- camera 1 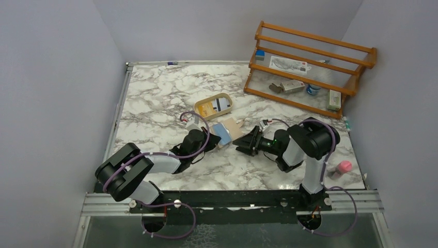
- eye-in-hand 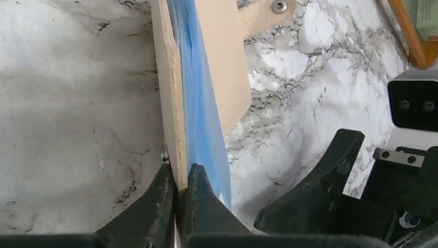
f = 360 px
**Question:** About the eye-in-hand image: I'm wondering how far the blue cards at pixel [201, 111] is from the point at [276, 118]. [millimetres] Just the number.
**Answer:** 167

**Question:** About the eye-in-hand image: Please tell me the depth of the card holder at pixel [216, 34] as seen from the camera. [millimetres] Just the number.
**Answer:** 210

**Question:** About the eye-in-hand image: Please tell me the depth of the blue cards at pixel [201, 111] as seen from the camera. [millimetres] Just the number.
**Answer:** 133

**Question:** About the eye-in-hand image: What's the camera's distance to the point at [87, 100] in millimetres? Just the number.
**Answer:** 163

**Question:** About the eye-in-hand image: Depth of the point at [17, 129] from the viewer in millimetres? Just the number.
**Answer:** 139

